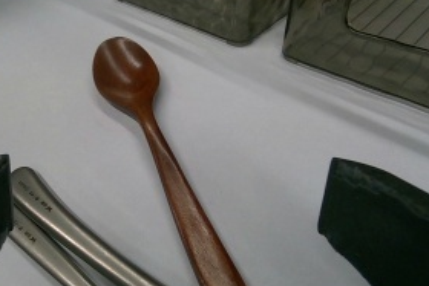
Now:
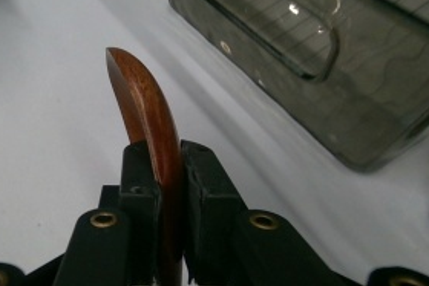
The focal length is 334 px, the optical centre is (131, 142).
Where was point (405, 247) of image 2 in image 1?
[269, 68]
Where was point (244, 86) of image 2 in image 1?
[168, 24]
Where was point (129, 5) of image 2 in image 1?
[88, 3]
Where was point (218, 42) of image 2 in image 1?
[149, 5]
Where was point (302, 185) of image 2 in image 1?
[210, 57]
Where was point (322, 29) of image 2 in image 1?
out of view
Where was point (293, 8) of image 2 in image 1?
out of view
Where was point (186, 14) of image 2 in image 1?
out of view
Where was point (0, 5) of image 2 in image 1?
out of view
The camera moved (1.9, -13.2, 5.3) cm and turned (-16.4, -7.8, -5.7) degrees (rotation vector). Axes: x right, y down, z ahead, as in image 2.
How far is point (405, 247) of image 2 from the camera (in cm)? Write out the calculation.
Same point in image 1: (269, 68)
Lens distortion: small
Without the rotation = (269, 68) rotated by (16.4, 7.8, 5.7) degrees = (359, -33)
Parallax in y = -33 - 247 = -280 px
Pixels from centre = -33 - 142 = -175 px
Depth = (focal length * move down - pixels from centre * move ahead) / parallax = (334 * (-13.2) - (-175) * 5.3) / (-280) = (-4408.8 - (-927.5)) / (-280) = -3481.3 / (-280) = 12.4 cm
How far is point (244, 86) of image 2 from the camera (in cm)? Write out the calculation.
Same point in image 1: (168, 24)
Lens distortion: small
Without the rotation = (168, 24) rotated by (16.4, 7.8, 5.7) degrees = (245, -97)
Parallax in y = -97 - 86 = -183 px
Pixels from centre = -97 - 142 = -239 px
Depth = (focal length * move down - pixels from centre * move ahead) / parallax = (334 * (-13.2) - (-239) * 5.3) / (-183) = (-4408.8 - (-1266.7)) / (-183) = -3142.1 / (-183) = 17.2 cm
